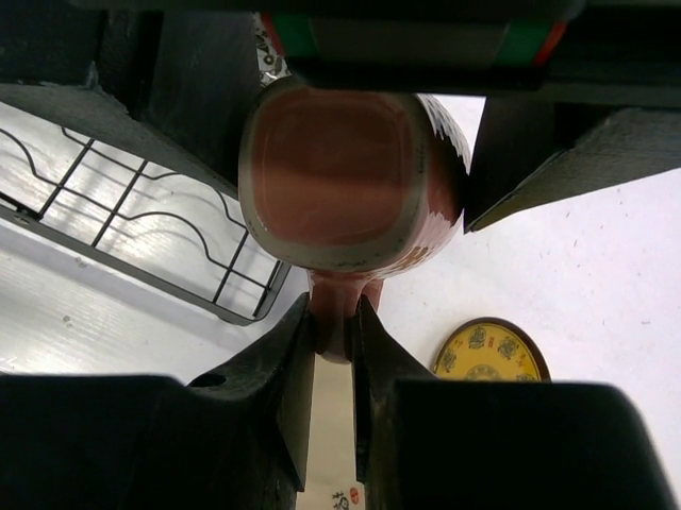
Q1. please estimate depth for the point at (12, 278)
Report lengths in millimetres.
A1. 282 millimeters.

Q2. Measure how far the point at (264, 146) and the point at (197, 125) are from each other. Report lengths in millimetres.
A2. 14 millimeters.

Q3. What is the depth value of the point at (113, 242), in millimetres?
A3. 310 millimeters.

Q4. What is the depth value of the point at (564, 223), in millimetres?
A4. 518 millimeters.

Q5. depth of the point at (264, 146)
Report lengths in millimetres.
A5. 92 millimeters.

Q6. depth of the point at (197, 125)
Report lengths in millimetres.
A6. 87 millimeters.

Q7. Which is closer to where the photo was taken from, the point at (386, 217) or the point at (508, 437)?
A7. The point at (508, 437).

